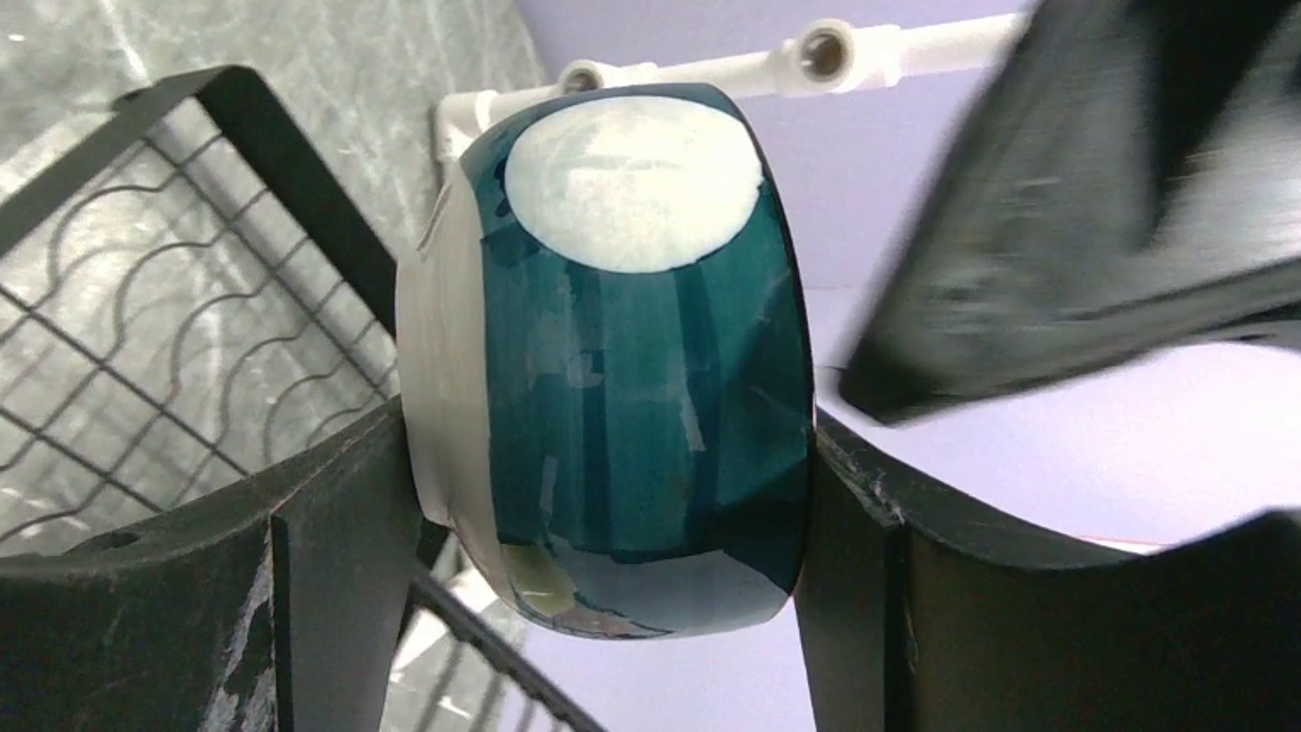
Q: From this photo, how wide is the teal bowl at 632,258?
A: Around 6.9 centimetres
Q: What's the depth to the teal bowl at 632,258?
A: Around 10.9 centimetres
